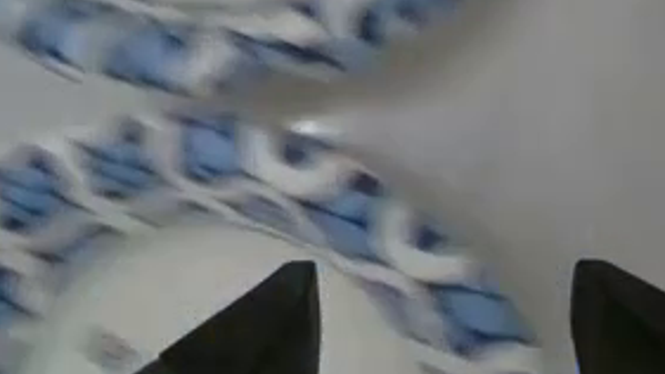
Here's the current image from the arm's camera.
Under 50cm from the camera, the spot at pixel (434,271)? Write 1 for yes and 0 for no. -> 1
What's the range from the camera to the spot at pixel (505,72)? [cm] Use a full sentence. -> Looking through the camera, the spot at pixel (505,72) is about 19.2cm away.
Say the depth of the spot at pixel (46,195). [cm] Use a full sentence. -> In this image, the depth of the spot at pixel (46,195) is roughly 20.9cm.
